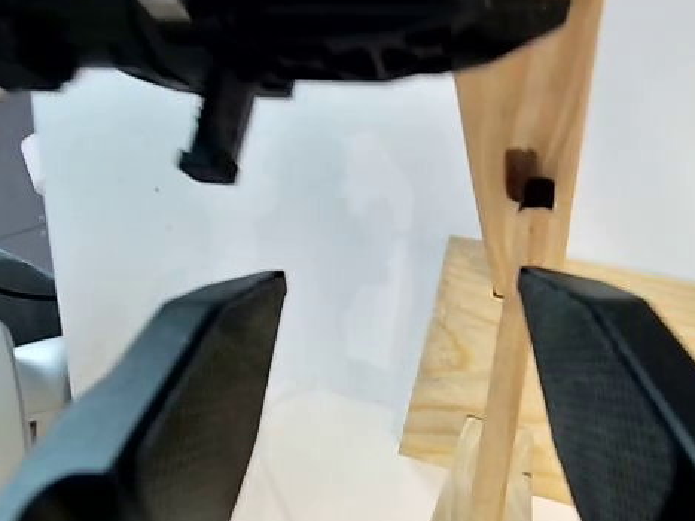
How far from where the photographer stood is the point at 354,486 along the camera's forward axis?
0.913 ft

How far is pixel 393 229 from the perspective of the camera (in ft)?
0.98

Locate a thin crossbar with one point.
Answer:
[506, 396]

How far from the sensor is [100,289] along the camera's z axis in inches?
13.12

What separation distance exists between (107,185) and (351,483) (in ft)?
0.88

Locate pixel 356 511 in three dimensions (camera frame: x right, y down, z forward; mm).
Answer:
(6, 154, 276)

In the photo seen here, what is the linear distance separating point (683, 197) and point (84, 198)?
1.340ft

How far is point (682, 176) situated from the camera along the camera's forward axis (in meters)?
0.27

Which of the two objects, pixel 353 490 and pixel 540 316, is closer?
pixel 540 316

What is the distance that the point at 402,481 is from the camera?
273 millimetres

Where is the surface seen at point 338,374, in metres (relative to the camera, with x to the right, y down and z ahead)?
(-0.005, 0.073, 0.291)

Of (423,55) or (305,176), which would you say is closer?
(423,55)

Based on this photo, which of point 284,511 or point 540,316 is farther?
point 284,511

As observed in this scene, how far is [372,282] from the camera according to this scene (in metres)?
0.30

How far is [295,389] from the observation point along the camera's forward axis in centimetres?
29.5

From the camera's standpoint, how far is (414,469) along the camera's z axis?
273 millimetres

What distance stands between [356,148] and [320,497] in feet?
0.75

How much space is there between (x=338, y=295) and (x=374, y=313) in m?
0.03
